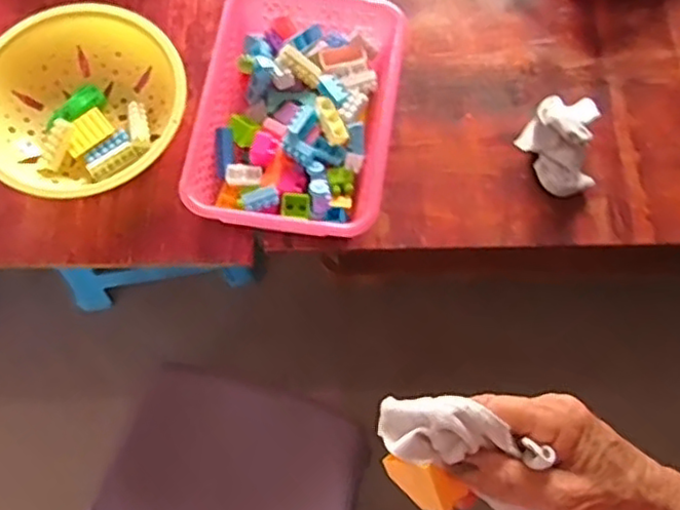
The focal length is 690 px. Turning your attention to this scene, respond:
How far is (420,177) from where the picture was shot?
83.1 cm

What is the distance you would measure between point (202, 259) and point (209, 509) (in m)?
0.342

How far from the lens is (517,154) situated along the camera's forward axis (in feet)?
2.766

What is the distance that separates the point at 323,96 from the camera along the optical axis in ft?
2.696

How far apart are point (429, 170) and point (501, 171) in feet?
0.280

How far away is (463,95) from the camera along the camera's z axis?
875 millimetres

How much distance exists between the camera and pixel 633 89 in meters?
0.877

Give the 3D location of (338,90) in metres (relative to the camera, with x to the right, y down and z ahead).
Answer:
(-0.003, -0.191, 0.813)

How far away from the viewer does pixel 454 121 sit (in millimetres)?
862

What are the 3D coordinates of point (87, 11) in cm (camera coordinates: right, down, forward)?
(-30.6, -29.3, 82.8)

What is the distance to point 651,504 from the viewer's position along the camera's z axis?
1.093ft

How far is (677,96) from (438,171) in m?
0.316

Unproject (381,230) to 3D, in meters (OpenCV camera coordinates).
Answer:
(0.047, -0.027, 0.804)

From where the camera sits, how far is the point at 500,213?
81.5 centimetres

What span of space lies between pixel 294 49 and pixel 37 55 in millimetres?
323

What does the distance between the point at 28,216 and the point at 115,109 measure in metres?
0.172

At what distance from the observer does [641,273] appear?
59.52 inches

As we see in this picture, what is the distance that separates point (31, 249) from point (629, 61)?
77.3 cm
